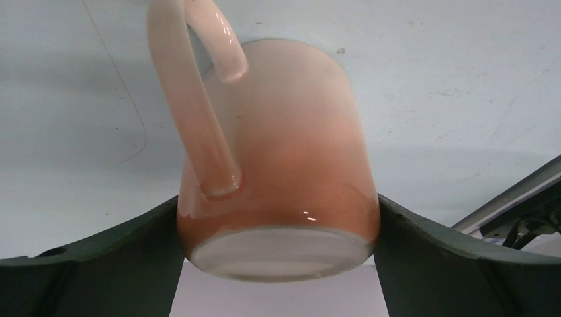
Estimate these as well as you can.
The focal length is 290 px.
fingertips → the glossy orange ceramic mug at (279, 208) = 6.1cm.
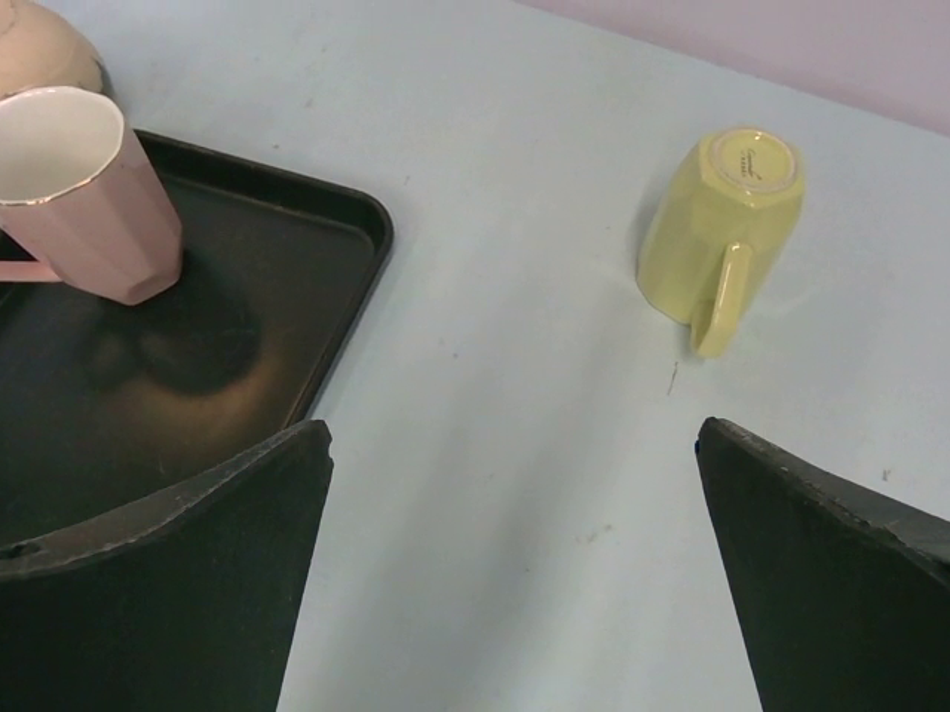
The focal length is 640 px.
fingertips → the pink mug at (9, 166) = 35.1cm.
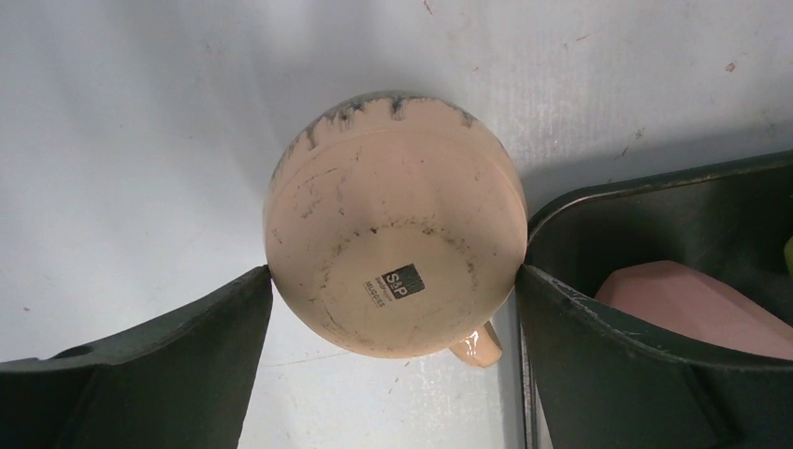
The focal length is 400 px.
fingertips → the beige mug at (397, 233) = 3.6cm.
